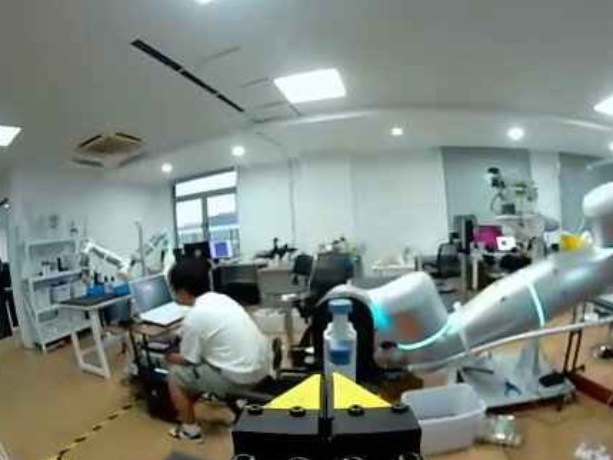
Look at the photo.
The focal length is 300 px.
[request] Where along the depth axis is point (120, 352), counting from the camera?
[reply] About 289.2cm from the camera.
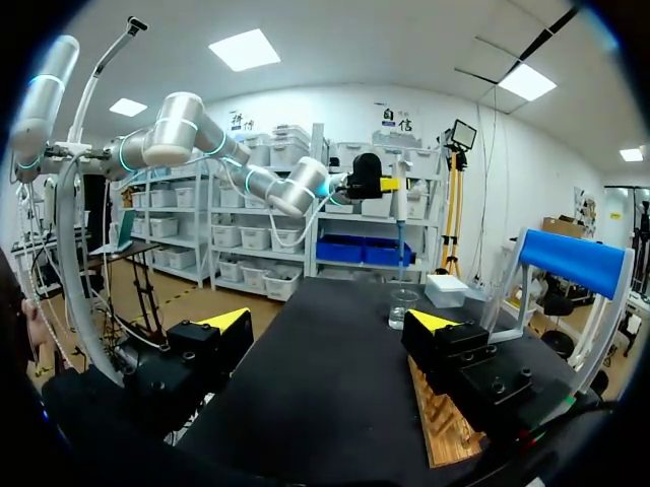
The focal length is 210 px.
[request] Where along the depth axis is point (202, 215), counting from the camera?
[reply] About 242.8cm from the camera.
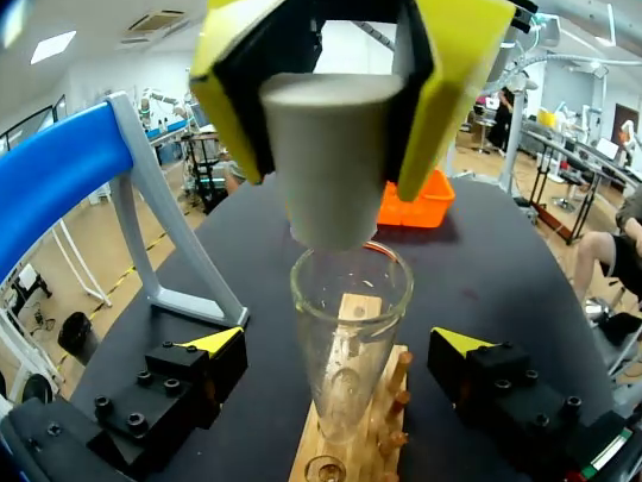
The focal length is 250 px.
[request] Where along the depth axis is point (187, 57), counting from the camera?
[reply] About 399.2cm from the camera.
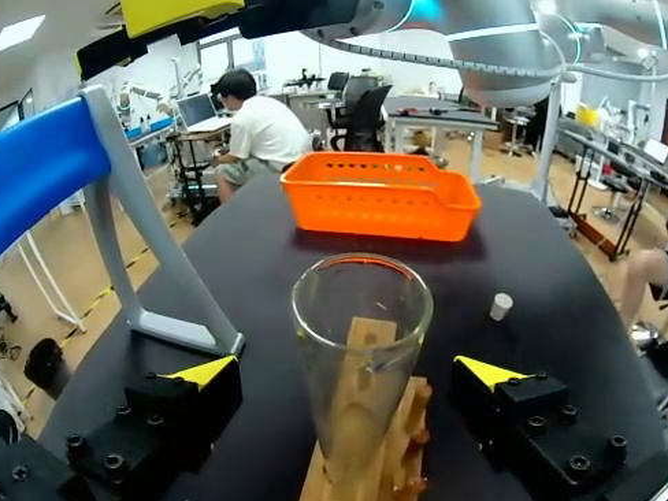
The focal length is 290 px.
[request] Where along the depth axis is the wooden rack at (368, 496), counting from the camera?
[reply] About 9.9cm from the camera.
